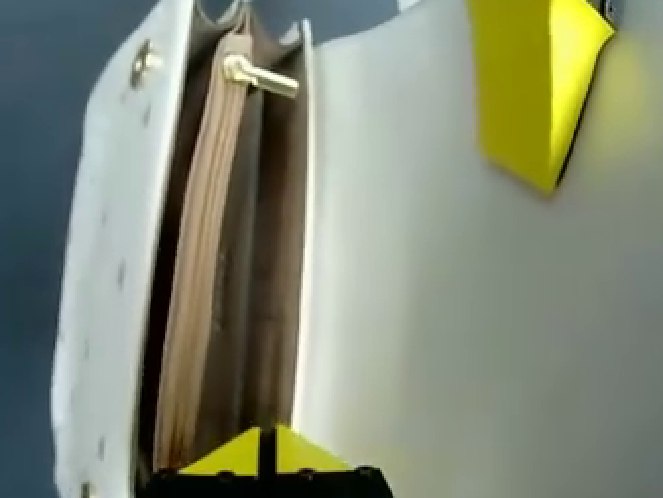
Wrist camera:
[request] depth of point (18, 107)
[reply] 6.5 in.
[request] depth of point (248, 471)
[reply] 3.1 in.
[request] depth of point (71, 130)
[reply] 7.2 in.
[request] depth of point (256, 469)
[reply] 3.1 in.
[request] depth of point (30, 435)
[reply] 5.8 in.
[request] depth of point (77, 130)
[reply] 7.3 in.
